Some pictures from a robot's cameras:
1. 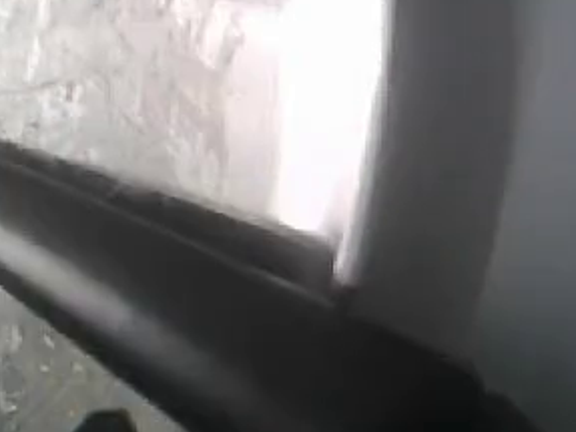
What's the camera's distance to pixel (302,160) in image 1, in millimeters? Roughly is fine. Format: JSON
{"estimate_mm": 141}

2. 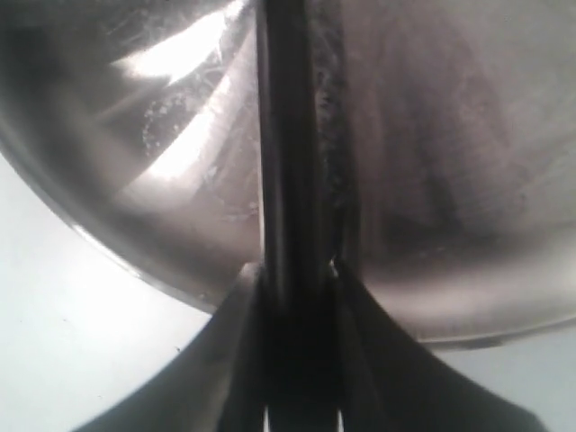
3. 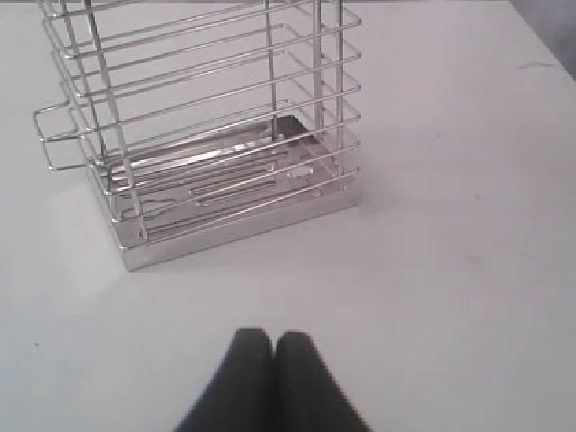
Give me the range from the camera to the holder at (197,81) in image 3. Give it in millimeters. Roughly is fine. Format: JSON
{"estimate_mm": 561}

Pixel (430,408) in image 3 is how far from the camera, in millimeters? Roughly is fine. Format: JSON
{"estimate_mm": 297}

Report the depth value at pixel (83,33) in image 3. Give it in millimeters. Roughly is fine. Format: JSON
{"estimate_mm": 658}

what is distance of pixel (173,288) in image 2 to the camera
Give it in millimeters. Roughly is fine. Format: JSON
{"estimate_mm": 146}

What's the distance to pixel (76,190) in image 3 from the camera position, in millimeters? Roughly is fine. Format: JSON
{"estimate_mm": 440}

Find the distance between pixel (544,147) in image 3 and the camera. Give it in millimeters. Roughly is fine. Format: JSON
{"estimate_mm": 461}

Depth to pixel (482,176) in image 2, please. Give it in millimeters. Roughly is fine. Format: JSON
{"estimate_mm": 121}

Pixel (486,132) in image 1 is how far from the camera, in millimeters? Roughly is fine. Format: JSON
{"estimate_mm": 128}

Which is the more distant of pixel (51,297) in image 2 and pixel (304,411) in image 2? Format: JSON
{"estimate": "pixel (51,297) in image 2"}

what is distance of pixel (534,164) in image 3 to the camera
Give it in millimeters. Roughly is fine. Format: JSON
{"estimate_mm": 445}

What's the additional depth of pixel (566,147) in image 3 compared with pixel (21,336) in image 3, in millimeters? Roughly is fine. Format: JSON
{"estimate_mm": 121}

